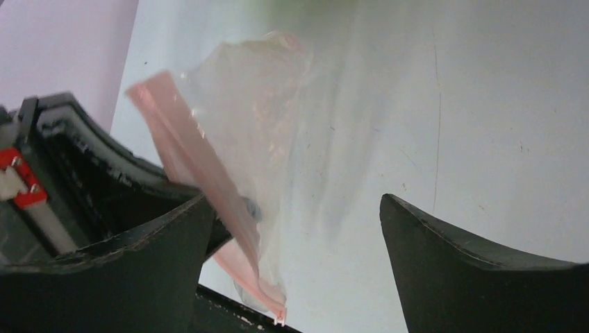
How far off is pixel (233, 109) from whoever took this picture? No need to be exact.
18 inches
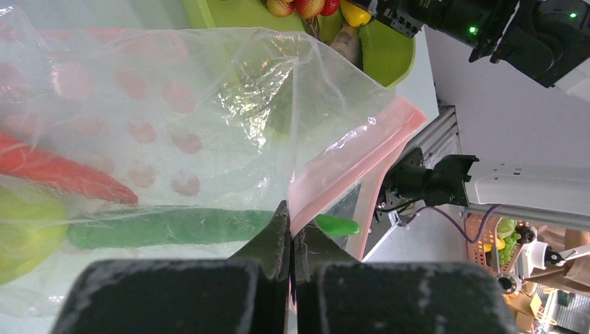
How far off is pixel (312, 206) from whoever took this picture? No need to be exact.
5 inches
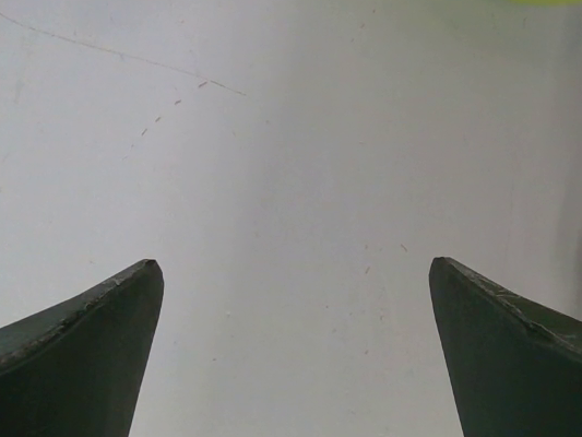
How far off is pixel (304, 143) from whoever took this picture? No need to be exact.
12 inches
